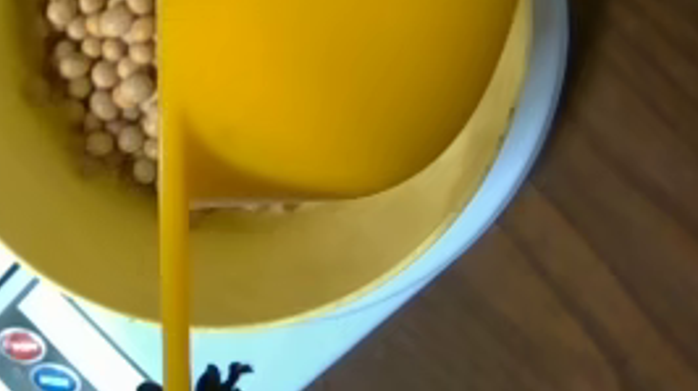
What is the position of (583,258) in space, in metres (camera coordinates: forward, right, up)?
(0.250, 0.061, -0.017)

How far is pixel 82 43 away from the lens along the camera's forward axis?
18.8 cm

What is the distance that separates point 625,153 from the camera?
9.61 inches

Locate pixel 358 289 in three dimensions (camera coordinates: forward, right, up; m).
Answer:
(0.163, 0.001, -0.017)

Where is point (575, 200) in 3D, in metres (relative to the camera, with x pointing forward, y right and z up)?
(0.247, 0.059, -0.001)

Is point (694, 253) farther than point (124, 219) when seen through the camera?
Yes

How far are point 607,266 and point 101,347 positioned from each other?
0.140m

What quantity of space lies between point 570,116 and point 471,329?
65 mm

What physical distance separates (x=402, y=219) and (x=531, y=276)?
90 mm

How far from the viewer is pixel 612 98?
0.790ft

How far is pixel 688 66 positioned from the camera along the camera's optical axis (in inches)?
9.42

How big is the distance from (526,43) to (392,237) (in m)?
0.043

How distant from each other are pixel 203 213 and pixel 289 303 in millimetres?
43

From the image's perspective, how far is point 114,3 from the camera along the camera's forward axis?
18.3cm

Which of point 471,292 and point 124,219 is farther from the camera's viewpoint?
point 471,292

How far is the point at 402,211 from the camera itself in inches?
6.82

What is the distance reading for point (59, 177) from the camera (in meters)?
0.184

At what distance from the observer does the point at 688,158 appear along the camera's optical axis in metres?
0.245

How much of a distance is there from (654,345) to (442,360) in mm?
56

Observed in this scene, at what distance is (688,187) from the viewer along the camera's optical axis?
24.6 cm
